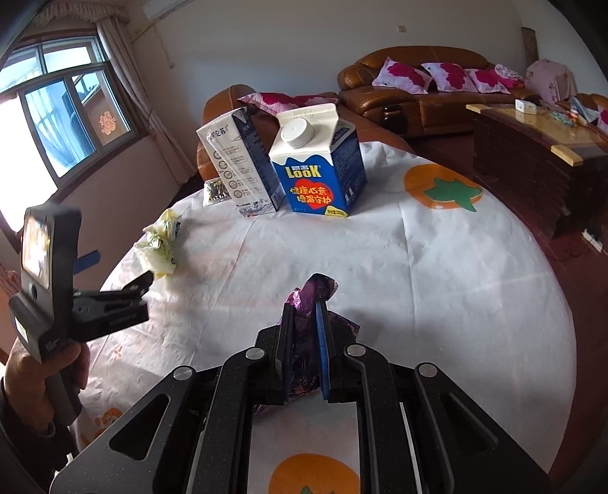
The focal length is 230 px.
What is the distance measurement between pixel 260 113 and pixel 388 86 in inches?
46.95

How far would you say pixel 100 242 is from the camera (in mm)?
1212

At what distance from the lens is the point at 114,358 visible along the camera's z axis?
188 mm

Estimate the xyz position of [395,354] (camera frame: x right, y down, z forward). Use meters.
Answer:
(0.057, 0.063, 0.123)

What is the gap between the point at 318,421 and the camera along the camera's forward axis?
0.109m

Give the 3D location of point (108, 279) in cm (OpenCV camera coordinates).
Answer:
(-34.3, 5.3, 31.3)

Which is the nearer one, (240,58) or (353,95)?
(353,95)

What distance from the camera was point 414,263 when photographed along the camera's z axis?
0.166 m

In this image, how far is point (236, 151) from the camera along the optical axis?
0.238 metres

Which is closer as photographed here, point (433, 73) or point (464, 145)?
point (464, 145)

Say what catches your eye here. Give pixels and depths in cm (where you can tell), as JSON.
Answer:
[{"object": "window", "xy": [57, 114]}, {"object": "crumpled purple wrapper", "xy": [317, 287], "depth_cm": 12.1}, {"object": "small dark foil packet", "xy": [214, 192], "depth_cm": 35.8}, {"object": "wooden coffee table", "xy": [540, 140]}, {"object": "blue Look milk carton", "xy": [320, 167], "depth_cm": 21.0}]

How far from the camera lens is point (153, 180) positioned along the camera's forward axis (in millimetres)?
1918

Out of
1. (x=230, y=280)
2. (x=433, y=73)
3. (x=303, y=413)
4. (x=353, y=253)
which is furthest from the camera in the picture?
(x=433, y=73)

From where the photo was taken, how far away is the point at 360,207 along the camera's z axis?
23.6 cm

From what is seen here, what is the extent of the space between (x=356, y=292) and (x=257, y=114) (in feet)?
4.703

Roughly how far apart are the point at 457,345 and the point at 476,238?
9.4 centimetres

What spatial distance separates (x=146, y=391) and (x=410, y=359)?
0.218 meters

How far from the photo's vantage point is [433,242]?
0.559ft
